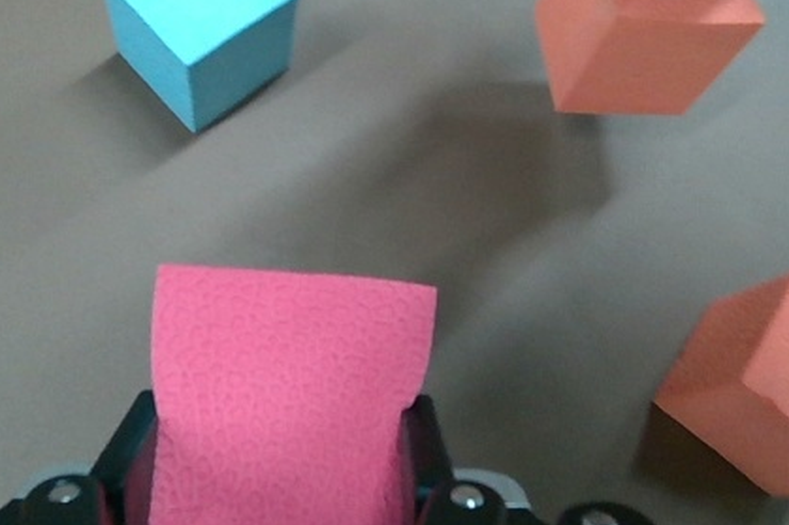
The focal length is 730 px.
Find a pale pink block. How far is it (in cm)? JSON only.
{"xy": [289, 373], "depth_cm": 14.8}
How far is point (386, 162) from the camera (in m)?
0.349
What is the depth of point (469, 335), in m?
0.320
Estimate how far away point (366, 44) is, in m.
0.375
